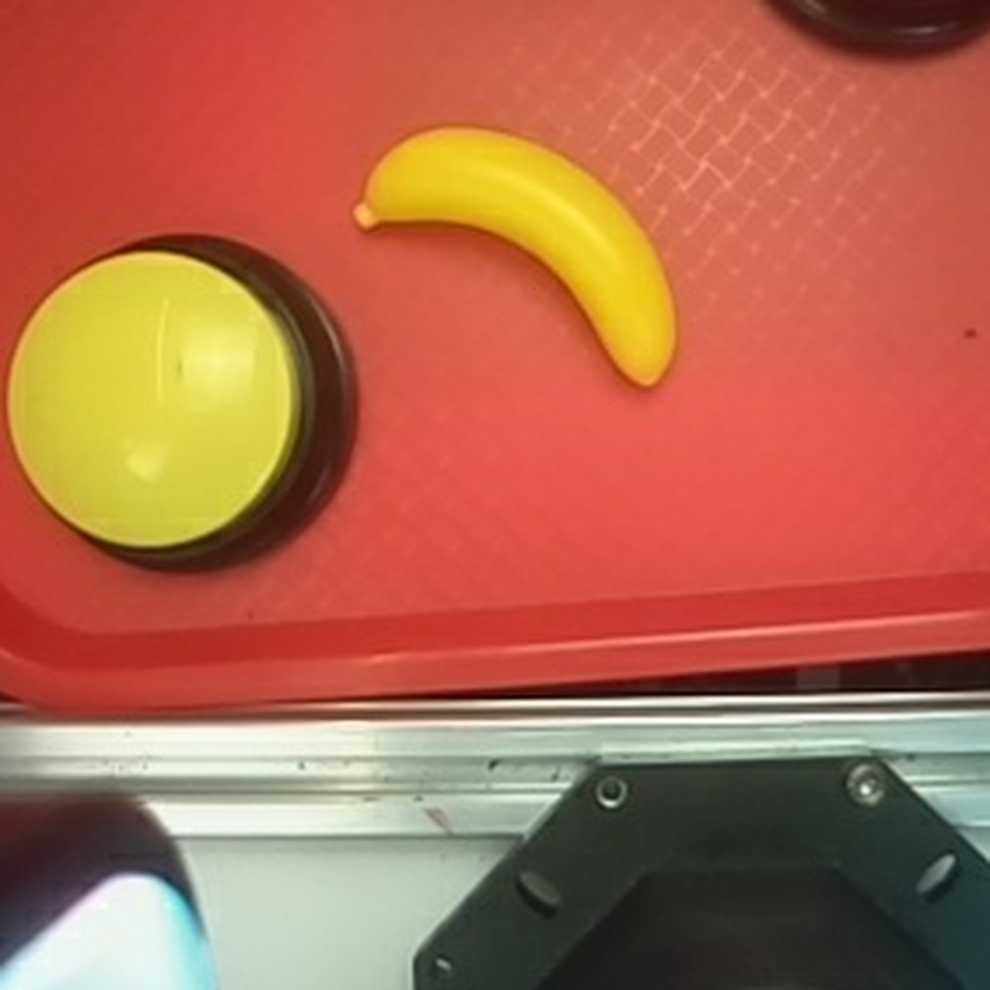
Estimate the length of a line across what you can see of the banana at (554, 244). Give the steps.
Physical size ≈ 8.2 cm
Edge pixels: (392, 151), (677, 315)
Size in pixels = √((677 - 392)² + (315 - 151)²) = 329 px
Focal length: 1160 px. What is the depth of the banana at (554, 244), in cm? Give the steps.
Distance from the camera = focal length × physical size / size in pixels = 1160 × 8.2 / 329 = 28.9 cm
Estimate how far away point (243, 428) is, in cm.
27.3
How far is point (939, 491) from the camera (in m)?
0.303
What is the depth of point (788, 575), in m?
0.302
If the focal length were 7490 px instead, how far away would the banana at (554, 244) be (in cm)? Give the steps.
Distance from the camera = focal length × physical size / size in pixels = 7490 × 8.2 / 329 = 186.7 cm
